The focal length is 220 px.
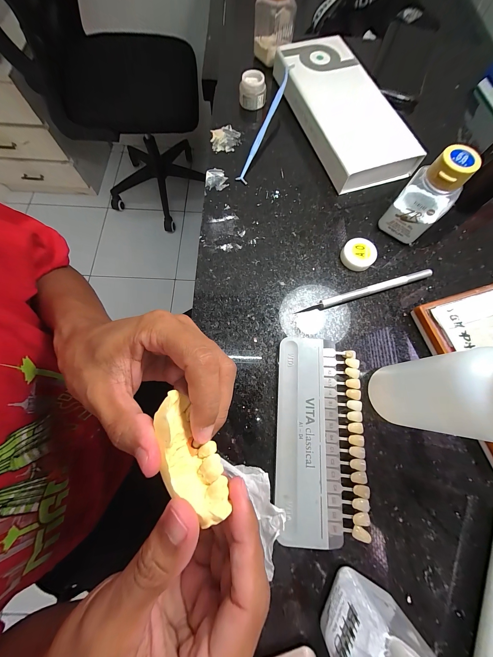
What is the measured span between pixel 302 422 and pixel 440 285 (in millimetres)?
194

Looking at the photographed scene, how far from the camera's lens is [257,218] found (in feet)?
0.77

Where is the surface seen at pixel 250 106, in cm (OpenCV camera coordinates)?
(0.5, -28.3, 28.2)

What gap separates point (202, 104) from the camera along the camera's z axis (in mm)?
989

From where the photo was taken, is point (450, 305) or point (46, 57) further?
point (46, 57)

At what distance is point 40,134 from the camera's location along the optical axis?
0.93m

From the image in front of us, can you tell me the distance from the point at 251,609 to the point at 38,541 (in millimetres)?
254

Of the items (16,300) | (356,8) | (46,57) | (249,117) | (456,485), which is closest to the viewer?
(456,485)

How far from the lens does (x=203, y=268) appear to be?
218 mm

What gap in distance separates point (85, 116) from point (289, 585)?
119.7 cm

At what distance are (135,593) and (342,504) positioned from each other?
0.451 feet

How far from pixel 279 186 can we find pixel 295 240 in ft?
0.23

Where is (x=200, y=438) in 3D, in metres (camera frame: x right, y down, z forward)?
(-0.024, 0.057, 0.116)

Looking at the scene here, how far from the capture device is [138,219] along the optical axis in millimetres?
1217

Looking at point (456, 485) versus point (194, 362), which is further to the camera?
point (456, 485)

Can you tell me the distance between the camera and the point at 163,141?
3.978ft

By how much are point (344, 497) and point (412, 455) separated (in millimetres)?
67

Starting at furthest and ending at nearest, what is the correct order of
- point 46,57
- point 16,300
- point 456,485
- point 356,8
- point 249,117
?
1. point 46,57
2. point 356,8
3. point 249,117
4. point 16,300
5. point 456,485

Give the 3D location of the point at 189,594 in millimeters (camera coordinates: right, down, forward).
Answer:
(-32, 149, 124)

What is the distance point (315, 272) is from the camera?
0.22 meters

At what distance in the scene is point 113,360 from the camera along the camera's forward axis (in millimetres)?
133

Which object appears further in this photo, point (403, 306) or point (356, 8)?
point (356, 8)

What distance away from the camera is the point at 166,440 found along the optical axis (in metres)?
0.11
